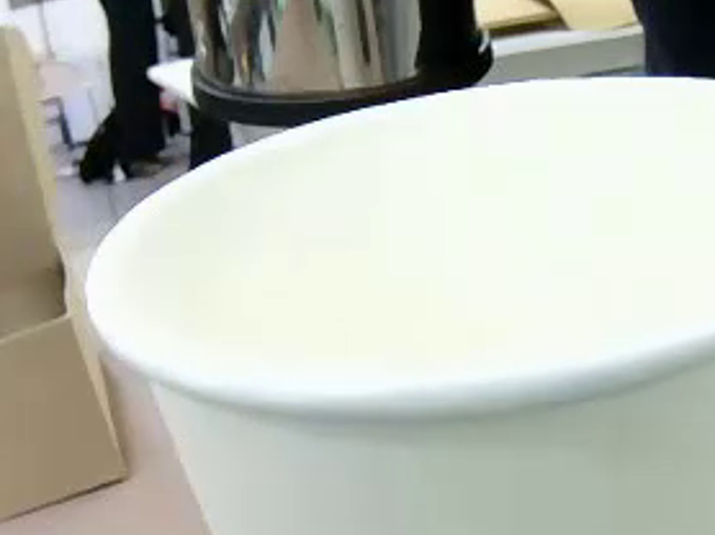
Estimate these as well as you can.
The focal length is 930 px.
how far away is the cup at 523,487 from pixel 484,417
7 millimetres.
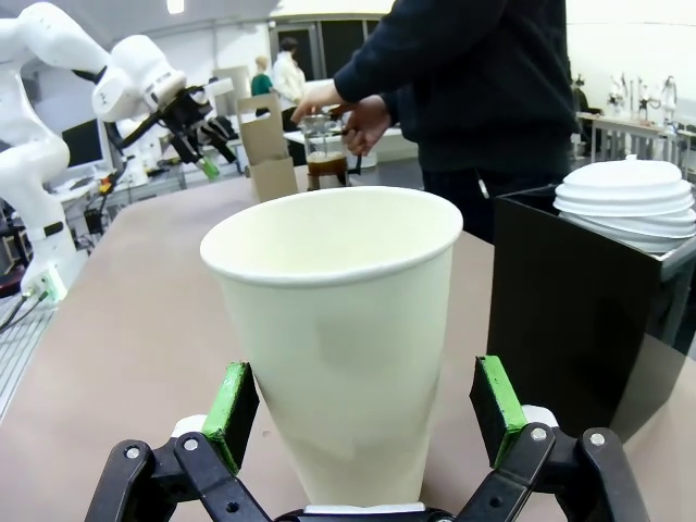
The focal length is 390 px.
how far away is the carrier at 263,147 from pixel 606,194
751 millimetres.
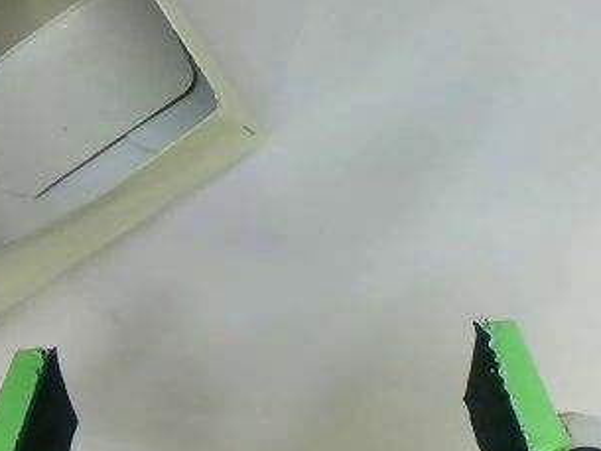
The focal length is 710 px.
how far away is pixel 178,215 from pixel 412,251
81 millimetres.
